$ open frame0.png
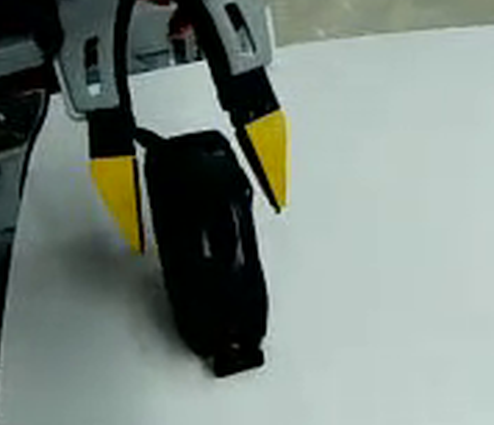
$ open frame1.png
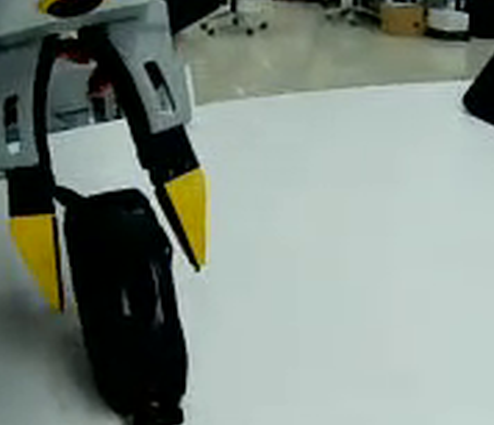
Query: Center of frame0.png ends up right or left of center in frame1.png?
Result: Left
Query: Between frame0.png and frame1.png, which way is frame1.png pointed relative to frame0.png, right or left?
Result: Right
